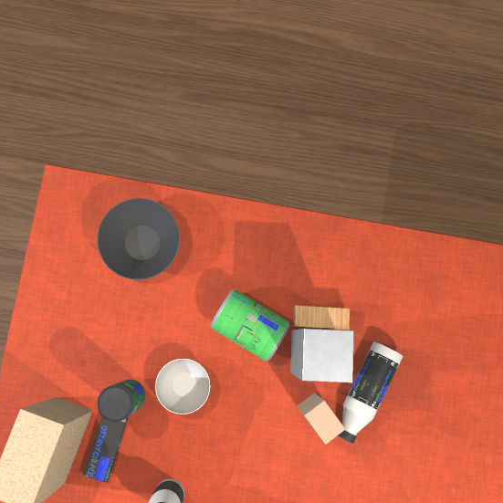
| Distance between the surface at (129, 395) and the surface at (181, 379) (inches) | 5.8 inches |
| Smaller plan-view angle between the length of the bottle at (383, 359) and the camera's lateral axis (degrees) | 63° |
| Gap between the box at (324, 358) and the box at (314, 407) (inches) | 1.2 inches |
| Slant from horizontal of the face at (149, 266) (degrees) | 50° |
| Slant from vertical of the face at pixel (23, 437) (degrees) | 90° |
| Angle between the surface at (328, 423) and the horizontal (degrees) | 0° |
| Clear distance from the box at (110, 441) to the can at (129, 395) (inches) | 0.3 inches |
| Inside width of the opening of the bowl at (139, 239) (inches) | 5.2 inches |
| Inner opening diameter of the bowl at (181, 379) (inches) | 3.3 inches |
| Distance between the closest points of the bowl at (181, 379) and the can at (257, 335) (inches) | 2.3 inches |
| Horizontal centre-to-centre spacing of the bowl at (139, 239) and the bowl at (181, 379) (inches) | 9.7 inches |
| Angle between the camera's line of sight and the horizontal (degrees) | 83° |
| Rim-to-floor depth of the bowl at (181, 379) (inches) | 1.5 inches |
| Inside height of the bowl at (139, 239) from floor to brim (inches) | 1.8 inches |
